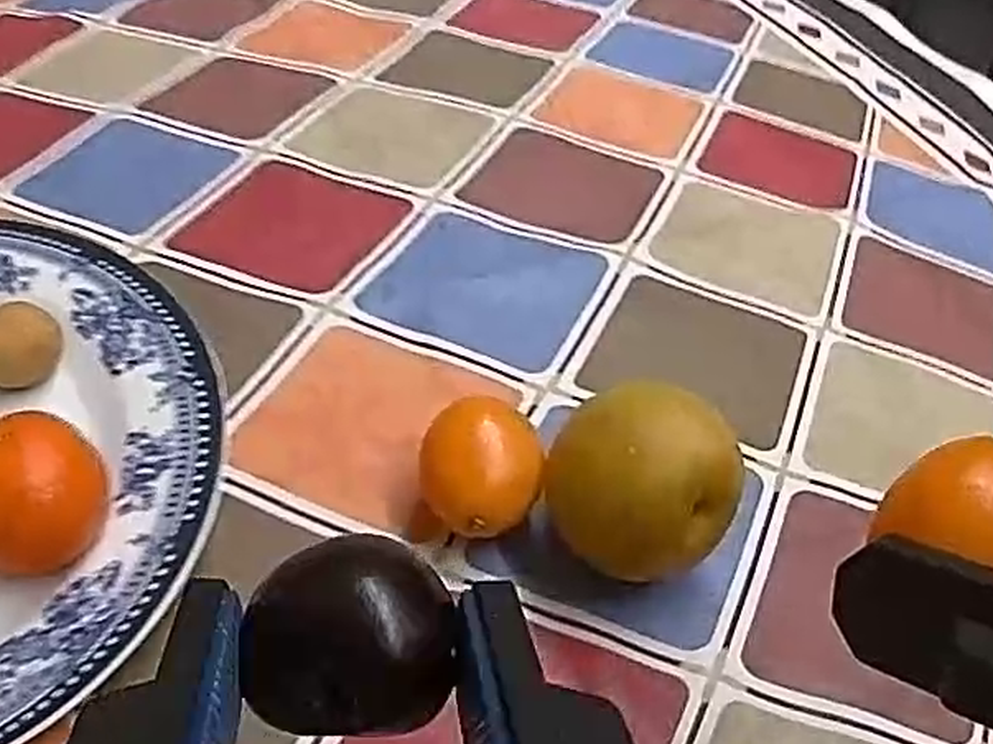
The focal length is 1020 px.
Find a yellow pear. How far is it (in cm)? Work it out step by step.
Pixel: (644, 481)
Opposite edges: (586, 565), (699, 395)
Size in the image = sqrt((699 - 586)**2 + (565 - 395)**2) = 204 px
Physical size ~ 4.8 cm
Distance = focal length * physical size / size in the image = 1020 * 4.8 / 204 = 24.0 cm
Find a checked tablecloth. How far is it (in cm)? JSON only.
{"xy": [526, 160], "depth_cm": 39.8}
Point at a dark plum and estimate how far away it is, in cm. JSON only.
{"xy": [353, 637], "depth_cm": 11.0}
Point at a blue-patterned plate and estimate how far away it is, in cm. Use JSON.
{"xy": [97, 637], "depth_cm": 21.7}
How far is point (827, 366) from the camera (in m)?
0.31
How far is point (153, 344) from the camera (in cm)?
29.3
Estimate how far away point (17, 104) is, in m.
0.44
